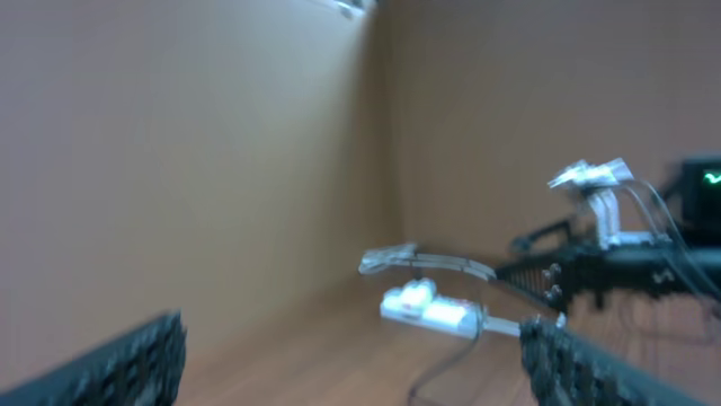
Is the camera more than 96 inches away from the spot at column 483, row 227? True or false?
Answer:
False
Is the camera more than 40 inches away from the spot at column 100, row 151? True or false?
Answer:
False
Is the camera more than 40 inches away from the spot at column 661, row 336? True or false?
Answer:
False
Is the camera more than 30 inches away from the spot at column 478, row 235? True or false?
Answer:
True
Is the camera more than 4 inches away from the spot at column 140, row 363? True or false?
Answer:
False
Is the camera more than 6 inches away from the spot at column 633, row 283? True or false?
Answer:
True
